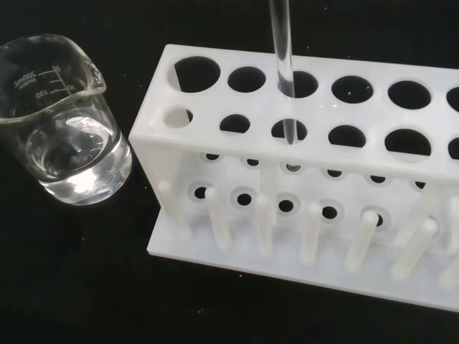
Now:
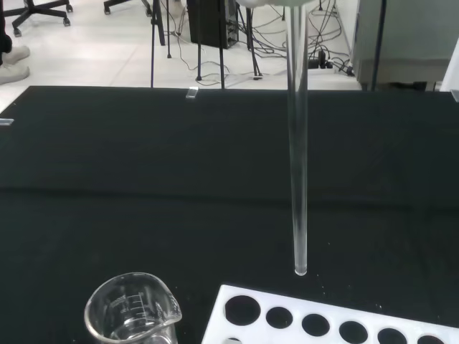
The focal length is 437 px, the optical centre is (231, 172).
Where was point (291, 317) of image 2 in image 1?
[264, 77]
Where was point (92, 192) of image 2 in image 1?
out of view
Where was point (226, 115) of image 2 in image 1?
out of view
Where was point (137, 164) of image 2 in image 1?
out of view
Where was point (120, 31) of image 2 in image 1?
out of view
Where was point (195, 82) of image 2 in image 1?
out of view
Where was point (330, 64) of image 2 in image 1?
out of view
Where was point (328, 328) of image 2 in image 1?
[315, 87]
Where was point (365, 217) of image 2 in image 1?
out of view
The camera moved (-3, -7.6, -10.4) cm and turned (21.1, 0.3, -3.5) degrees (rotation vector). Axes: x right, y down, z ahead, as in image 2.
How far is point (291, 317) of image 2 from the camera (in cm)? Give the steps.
Same point in image 1: (264, 77)
Lens distortion: small
With the camera's turn undone = (264, 77) rotated by (-21.1, -0.3, 3.5) degrees = (262, 242)
Parallax in y = 242 - 317 = -75 px
Pixels from centre = 242 - 172 = 70 px
Depth = (focal length × move down - pixels from centre × move ahead) / parallax = (437 × (-7.6) - 70 × (-10.4)) / (-75) = (-3321.2 - (-728)) / (-75) = -2593.2 / (-75) = 34.6 cm
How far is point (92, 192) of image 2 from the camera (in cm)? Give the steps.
Same point in image 1: out of view, so can't triangulate
Depth ≈ 61.9 cm
